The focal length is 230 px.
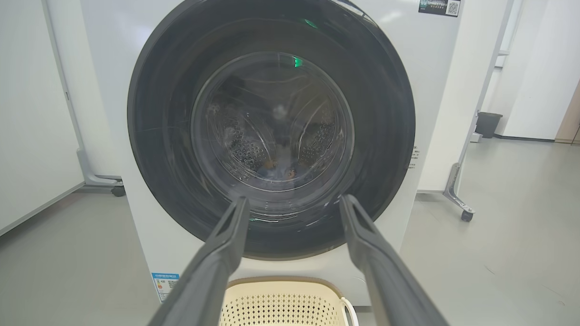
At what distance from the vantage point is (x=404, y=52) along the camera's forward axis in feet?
1.174

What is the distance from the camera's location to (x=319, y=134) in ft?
1.370

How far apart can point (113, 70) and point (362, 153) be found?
0.407 m

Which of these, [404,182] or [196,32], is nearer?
[196,32]

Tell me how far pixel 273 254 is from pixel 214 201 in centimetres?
15.0

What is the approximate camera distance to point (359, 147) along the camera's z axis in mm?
388

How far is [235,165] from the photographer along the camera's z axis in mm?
451

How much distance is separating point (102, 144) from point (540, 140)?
3868 mm

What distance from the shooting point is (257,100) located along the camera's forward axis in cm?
40.8

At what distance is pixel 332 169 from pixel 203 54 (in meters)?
0.280

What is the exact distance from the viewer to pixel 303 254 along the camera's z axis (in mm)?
438

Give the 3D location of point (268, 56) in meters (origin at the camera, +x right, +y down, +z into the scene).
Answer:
(-0.032, -0.163, 0.362)

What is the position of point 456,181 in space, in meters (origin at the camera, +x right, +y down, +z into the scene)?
(0.799, 0.088, 1.081)

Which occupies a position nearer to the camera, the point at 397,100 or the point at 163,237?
the point at 397,100

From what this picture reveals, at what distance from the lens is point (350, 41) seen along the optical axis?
326 mm

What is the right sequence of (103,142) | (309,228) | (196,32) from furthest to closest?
(103,142), (309,228), (196,32)

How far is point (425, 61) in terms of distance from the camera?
1.191ft

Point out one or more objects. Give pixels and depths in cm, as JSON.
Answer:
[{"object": "door", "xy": [270, 136], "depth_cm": 43.4}, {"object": "dark bin", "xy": [487, 124], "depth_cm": 237.9}]
